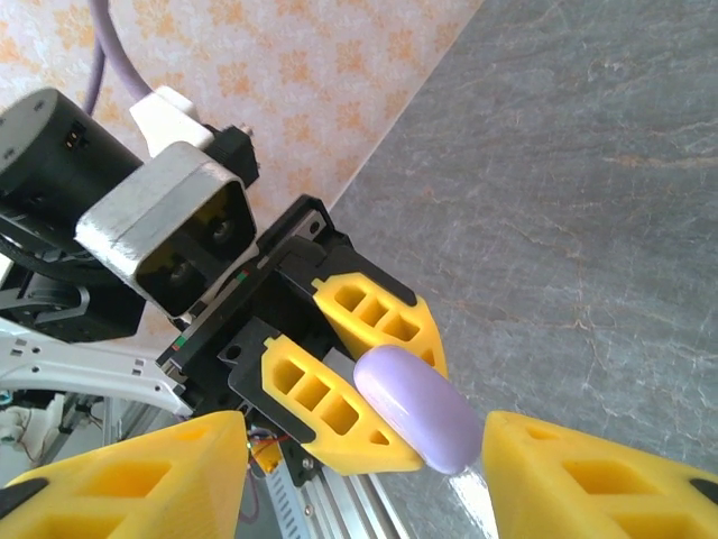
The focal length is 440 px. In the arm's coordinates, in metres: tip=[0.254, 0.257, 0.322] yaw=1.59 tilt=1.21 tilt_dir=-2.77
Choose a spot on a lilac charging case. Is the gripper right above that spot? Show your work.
Lilac charging case: at (417, 405)
Spot straight below the gripper: (686, 526)
Gap right in the image ≈ -0.015 m
Gap up in the image ≈ 0.018 m
Image right, in the arm's axes = (cos(yaw), sin(yaw)) = (cos(1.59), sin(1.59)) = (-0.019, 1.000)
Image up, in the arm's axes = (-sin(yaw), cos(yaw)) = (-1.000, -0.019)
Move = gap right * image right + gap up * image up = -0.015 * (-0.019, 1.000) + 0.018 * (-1.000, -0.019) = (-0.018, -0.015) m
Target = tip + move = (0.254, 0.257) + (-0.018, -0.015) = (0.236, 0.242) m
Length of the move = sqrt((-0.018)^2 + (-0.015)^2) = 0.023 m
Lined up (within 0.02 m)? 0.023 >= 0.02, so no
